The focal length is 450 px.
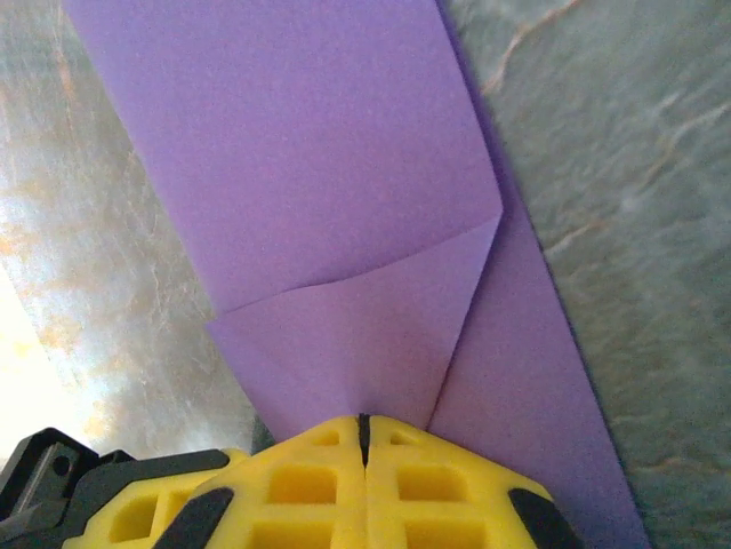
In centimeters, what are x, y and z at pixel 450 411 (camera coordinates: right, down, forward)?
(1.3, 2.3, 7.4)

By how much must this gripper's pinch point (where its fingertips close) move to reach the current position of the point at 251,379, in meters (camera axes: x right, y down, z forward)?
(-0.034, -0.004, 0.033)

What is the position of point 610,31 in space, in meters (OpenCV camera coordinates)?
(0.023, -0.023, 0.042)

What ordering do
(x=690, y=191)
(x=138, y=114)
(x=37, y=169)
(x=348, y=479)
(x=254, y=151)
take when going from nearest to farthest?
(x=690, y=191), (x=348, y=479), (x=254, y=151), (x=138, y=114), (x=37, y=169)

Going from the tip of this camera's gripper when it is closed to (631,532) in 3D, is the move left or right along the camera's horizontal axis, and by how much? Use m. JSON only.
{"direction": "right", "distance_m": 0.034}

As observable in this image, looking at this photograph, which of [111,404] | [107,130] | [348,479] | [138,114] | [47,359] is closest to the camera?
[348,479]

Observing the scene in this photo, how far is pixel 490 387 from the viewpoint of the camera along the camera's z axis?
0.066 metres

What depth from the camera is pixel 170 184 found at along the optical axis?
0.399ft

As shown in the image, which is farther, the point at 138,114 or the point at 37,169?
the point at 37,169

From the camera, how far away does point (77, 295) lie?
10.81 inches

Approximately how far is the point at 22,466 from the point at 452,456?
0.135m

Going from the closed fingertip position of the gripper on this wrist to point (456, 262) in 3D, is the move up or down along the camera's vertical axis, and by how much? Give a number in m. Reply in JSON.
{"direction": "up", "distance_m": 0.036}

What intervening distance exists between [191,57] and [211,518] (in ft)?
0.283

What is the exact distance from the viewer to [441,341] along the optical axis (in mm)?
70

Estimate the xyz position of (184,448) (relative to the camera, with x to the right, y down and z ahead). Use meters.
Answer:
(-0.092, 0.089, 0.221)

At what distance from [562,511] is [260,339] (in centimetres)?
7.6

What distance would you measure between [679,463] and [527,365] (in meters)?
0.020

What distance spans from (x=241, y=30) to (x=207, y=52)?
14mm

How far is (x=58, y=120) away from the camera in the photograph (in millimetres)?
174

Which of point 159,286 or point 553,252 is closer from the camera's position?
point 553,252

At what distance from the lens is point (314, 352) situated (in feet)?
0.320

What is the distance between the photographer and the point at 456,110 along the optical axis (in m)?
0.055

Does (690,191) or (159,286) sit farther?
(159,286)

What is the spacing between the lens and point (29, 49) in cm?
16.8

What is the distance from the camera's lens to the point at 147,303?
0.176 m

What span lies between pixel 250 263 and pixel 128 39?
64 millimetres

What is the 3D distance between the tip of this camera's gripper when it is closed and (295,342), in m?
0.027
